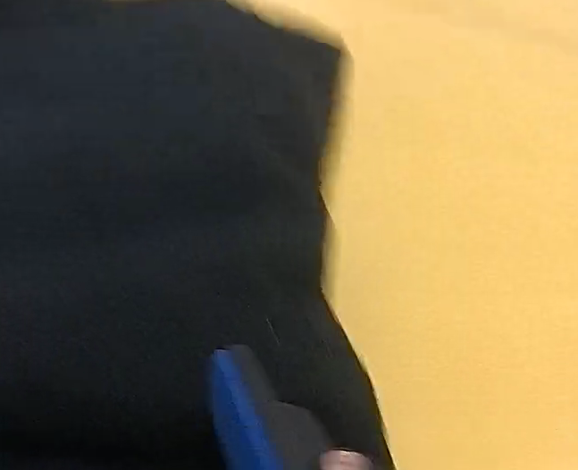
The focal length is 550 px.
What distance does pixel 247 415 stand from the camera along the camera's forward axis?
0.09 metres

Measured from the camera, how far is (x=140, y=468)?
4.72 inches

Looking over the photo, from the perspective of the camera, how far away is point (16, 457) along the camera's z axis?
112mm

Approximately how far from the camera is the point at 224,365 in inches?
4.08

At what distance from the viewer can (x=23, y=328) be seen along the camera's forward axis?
0.385 feet

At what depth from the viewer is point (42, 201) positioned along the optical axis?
138 millimetres

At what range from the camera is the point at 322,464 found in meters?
0.08

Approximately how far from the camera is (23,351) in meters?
0.11

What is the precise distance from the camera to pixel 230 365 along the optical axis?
0.340 feet
